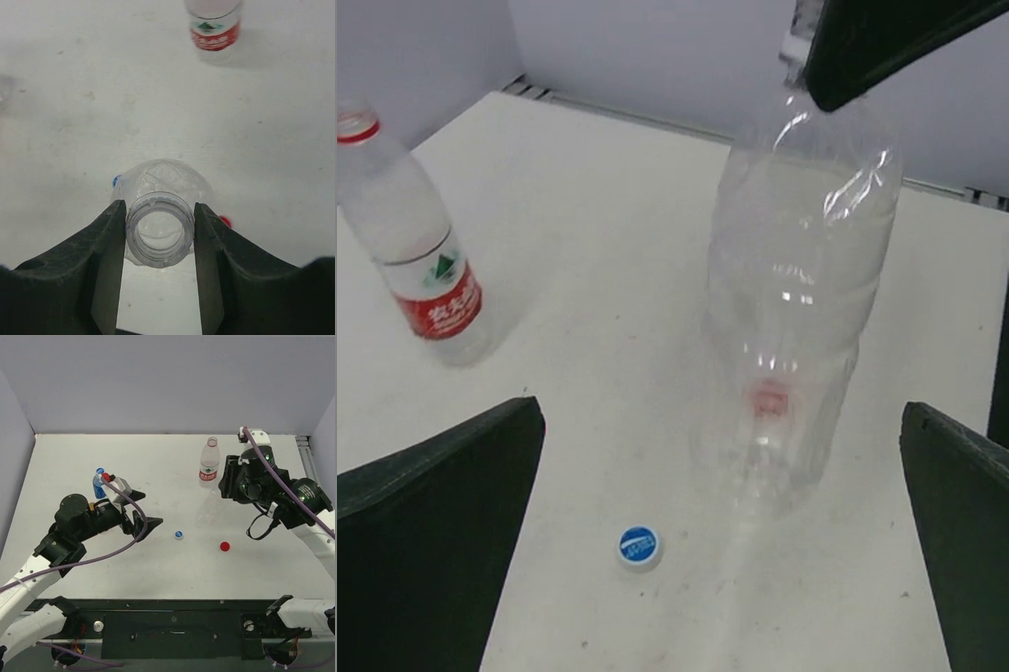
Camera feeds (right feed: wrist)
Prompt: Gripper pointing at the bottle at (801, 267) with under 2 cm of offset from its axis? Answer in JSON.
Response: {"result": false}

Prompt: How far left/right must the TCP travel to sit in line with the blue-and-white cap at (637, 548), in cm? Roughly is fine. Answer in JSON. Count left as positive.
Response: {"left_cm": 7}

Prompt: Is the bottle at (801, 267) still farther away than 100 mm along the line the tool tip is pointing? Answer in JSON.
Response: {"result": false}

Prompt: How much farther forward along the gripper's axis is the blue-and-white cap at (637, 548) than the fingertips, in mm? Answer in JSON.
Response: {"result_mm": 70}

